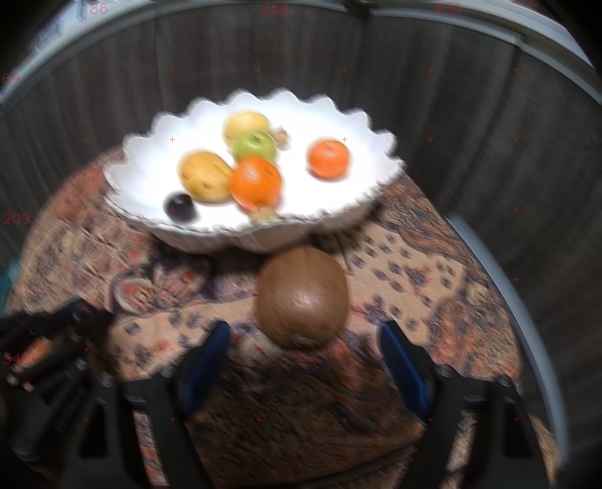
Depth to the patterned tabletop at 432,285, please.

It's roughly 17.6 cm from the lens.

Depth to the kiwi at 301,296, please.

Approximately 11.5 cm.

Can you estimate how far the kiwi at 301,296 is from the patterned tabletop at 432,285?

12.6 cm

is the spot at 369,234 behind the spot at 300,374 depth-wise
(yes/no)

yes

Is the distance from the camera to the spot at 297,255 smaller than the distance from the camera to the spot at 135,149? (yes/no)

yes

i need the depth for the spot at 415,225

Its depth is about 21.8 cm.

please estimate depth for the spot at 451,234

22.2 cm, roughly.

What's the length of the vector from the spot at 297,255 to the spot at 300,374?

Around 7.3 cm, point to point.

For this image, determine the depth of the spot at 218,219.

I'd say 19.5 cm.

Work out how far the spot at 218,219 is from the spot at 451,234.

I'd say 24.3 cm.

